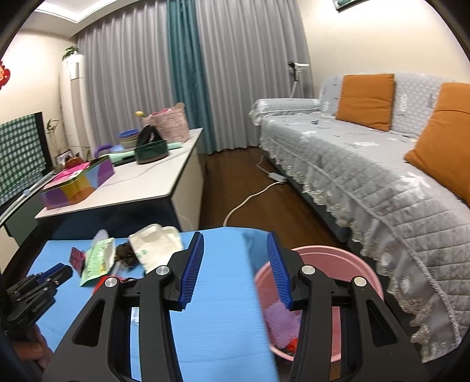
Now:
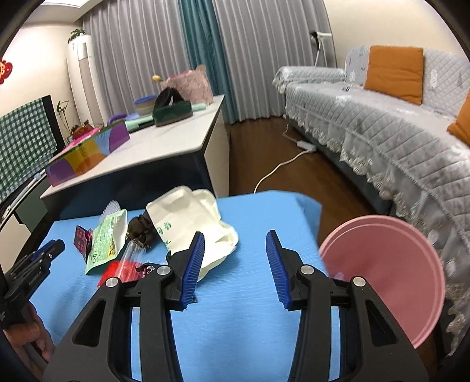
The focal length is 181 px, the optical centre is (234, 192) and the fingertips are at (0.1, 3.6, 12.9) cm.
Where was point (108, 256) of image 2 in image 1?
[100, 272]
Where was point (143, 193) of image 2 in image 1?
[125, 222]
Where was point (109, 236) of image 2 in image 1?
[100, 257]
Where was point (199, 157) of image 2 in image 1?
[168, 199]
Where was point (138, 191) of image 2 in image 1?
[121, 221]
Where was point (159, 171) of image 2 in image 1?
[137, 208]
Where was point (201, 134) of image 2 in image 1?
[171, 179]
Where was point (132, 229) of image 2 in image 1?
[119, 253]
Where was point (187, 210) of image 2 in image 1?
[159, 241]
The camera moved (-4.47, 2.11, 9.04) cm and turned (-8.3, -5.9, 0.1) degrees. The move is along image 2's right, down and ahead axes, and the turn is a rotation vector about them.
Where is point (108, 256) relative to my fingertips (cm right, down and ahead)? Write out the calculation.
Same point in image 1: (100, 272)
Lens distortion: too large to triangulate
Depth by eye ≈ 20.6 cm
Right of the camera ≈ -18.6 cm
Down from the camera ≈ 9.3 cm
Offset = (right, down, depth) - fingertips = (-18.6, 9.3, 20.6) - (0.1, 3.6, 12.9) = (-18.7, 5.7, 7.7) cm
Between the fingers? no
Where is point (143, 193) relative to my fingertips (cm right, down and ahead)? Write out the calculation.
Same point in image 1: (125, 222)
Lens distortion: too large to triangulate
Depth by eye ≈ 31.2 cm
Right of the camera ≈ -17.4 cm
Down from the camera ≈ 0.1 cm
Offset = (right, down, depth) - fingertips = (-17.4, 0.1, 31.2) - (0.1, 3.6, 12.9) = (-17.5, -3.5, 18.3) cm
Between the fingers? no
